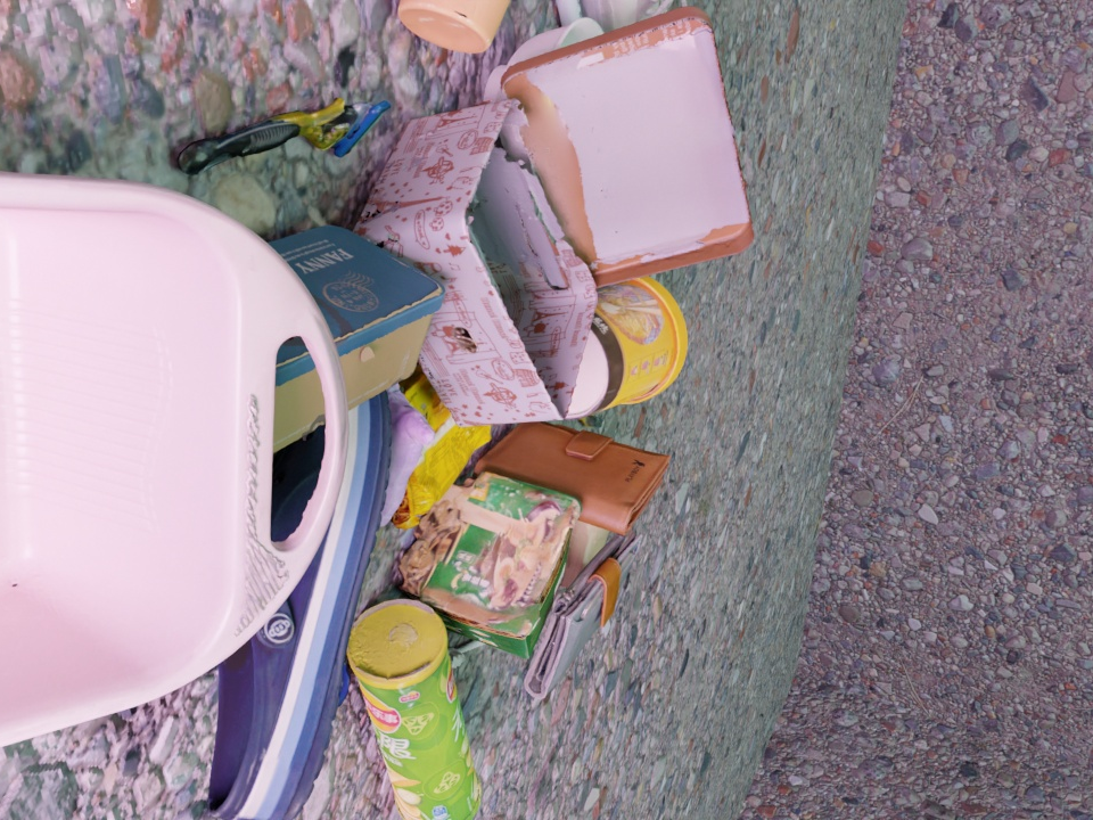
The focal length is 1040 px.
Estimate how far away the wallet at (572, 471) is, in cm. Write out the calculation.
Edge pixels: (497, 442), (651, 498)
True size ≈ 13.2 cm
Apparent size = sqrt((651 - 497)^2 + (498 - 442)^2) = 164 px
Distance from the camera = focal length * true size / apparent size = 1040 * 13.2 / 164 = 83.7 cm
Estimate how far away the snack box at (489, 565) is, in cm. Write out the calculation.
Edge pixels: (518, 480), (460, 633)
True size ≈ 12.6 cm
Apparent size = sqrt((518 - 460)^2 + (633 - 480)^2) = 164 px
Distance from the camera = focal length * true size / apparent size = 1040 * 12.6 / 164 = 79.9 cm
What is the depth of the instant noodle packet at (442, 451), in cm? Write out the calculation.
Edge pixels: (484, 425), (397, 528)
True size ≈ 9.4 cm
Apparent size = sqrt((484 - 397)^2 + (528 - 425)^2) = 135 px
Distance from the camera = focal length * true size / apparent size = 1040 * 9.4 / 135 = 72.4 cm
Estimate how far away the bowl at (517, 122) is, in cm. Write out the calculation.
Edge pixels: (589, 18), (511, 155)
True size ≈ 11.2 cm
Apparent size = sqrt((589 - 511)^2 + (155 - 18)^2) = 158 px
Distance from the camera = focal length * true size / apparent size = 1040 * 11.2 / 158 = 73.7 cm
